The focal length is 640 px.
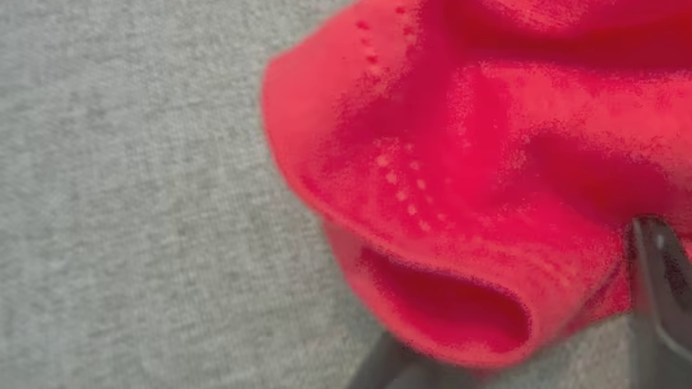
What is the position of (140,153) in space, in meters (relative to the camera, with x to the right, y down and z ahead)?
(-0.031, -0.006, 0.112)

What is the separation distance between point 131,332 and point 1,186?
0.109 feet

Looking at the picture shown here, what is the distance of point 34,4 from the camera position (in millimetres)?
133

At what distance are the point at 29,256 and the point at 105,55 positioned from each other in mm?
37

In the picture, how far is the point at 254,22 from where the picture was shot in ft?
0.41

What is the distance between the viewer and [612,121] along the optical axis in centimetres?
8.4

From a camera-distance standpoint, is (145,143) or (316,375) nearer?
(316,375)

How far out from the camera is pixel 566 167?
3.41 inches

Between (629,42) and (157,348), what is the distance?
7.9 centimetres

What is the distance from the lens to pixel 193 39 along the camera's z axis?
0.404 ft

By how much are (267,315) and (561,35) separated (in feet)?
0.19

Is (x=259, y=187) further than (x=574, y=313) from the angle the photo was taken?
Yes

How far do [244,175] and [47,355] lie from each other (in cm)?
3.5

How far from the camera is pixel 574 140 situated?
0.274 feet

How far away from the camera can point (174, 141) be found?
11.2cm

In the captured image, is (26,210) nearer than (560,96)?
No

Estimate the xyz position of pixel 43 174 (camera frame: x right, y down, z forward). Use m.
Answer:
(-0.044, -0.003, 0.113)

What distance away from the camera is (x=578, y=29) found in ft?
0.28

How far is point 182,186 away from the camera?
0.354ft

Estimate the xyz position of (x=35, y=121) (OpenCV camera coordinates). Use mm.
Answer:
(-48, -12, 118)

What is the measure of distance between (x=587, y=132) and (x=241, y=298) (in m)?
0.05
